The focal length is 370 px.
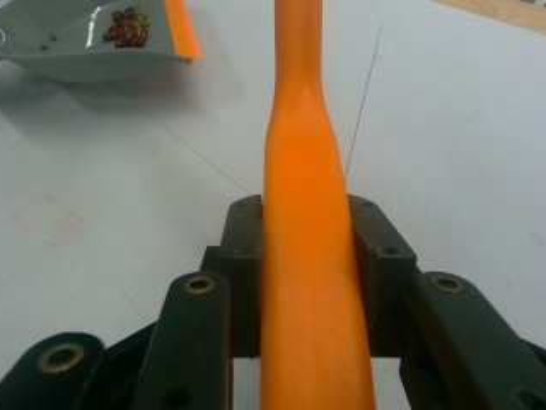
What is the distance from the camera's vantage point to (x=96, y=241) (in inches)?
8.50

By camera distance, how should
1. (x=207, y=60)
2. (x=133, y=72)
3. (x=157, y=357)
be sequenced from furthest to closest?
(x=207, y=60) > (x=133, y=72) > (x=157, y=357)

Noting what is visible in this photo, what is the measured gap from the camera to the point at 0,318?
0.620 ft

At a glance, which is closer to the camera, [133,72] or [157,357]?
[157,357]

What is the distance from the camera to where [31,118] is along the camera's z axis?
0.293 metres

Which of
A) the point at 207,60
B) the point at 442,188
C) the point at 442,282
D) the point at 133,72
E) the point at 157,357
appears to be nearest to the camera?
the point at 157,357

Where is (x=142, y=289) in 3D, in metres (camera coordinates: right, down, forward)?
(-0.069, 0.045, 0.195)

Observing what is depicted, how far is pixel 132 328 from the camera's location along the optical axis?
7.17 inches

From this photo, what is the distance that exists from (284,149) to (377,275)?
0.164 feet

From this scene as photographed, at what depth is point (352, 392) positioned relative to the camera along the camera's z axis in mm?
68

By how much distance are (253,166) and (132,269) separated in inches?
3.90

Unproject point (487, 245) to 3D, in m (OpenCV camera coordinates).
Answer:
(0.115, 0.022, 0.201)

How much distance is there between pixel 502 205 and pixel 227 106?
0.199m

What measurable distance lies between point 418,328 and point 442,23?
361 mm

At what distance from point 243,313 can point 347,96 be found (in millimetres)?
243

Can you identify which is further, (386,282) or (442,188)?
(442,188)

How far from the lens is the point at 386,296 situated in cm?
7.8

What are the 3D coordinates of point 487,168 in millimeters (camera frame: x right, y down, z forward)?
(135, -23, 234)

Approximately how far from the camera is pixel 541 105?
26.8 cm

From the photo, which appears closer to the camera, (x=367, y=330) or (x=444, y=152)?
(x=367, y=330)

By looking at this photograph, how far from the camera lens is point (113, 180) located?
0.246 metres

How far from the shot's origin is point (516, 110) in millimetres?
266

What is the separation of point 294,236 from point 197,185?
16.1cm
